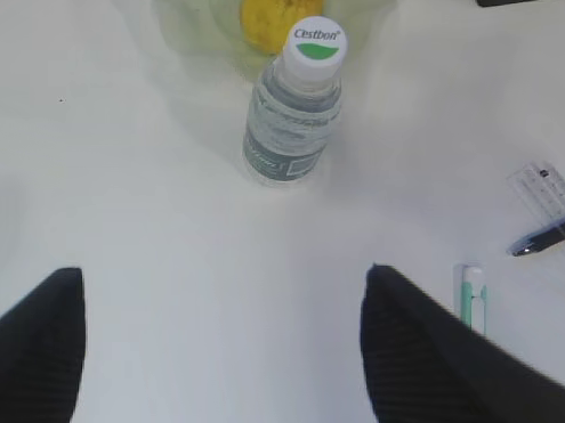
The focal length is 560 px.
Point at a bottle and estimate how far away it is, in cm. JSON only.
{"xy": [297, 91], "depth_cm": 31.2}
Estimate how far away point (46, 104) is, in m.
0.47
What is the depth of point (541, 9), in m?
0.51
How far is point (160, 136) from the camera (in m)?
0.46
